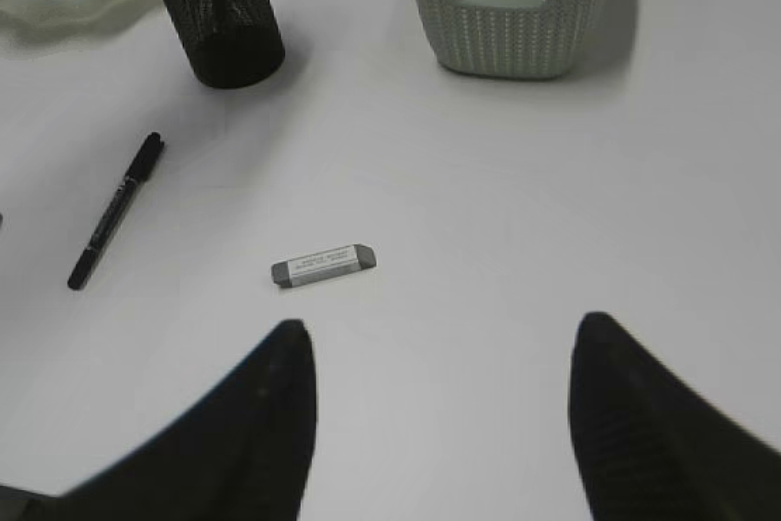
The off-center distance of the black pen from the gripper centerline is 22.3 cm left.
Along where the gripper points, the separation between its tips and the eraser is 28.5 cm.
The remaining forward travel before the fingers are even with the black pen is 34.7 cm.
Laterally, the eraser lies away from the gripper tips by 7.1 cm left.
